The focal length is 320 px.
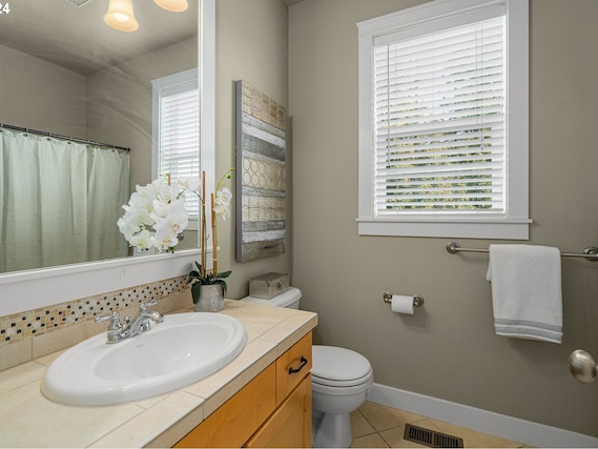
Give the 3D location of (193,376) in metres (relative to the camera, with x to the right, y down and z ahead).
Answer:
(-0.25, 0.36, 0.75)

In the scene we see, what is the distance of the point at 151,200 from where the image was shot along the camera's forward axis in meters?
1.13

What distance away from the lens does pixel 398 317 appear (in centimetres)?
195

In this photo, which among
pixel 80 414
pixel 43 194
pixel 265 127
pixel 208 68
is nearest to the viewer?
pixel 80 414

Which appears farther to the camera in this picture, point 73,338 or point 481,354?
point 481,354

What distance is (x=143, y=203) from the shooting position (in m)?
1.13

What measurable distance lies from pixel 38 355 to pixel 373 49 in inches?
85.7

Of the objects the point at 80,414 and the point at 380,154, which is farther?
the point at 380,154

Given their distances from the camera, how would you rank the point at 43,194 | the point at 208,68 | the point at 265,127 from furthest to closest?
1. the point at 265,127
2. the point at 208,68
3. the point at 43,194

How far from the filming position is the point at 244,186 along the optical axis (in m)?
1.74

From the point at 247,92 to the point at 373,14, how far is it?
37.9 inches

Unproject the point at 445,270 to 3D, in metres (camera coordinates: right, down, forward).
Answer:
(0.84, 0.26, 1.83)

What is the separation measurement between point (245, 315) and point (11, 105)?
97 cm

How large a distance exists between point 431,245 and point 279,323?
1113 mm

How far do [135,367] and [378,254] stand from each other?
146cm

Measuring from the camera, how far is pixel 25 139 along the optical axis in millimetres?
904

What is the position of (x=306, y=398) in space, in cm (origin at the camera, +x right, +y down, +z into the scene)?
(3, 68, 125)

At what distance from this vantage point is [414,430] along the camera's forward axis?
176 cm

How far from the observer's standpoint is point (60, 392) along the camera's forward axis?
0.68 meters

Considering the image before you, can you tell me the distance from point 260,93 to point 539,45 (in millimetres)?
1481

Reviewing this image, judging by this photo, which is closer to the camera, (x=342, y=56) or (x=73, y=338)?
(x=73, y=338)

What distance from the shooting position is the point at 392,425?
1807mm

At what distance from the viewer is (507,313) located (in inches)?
62.4
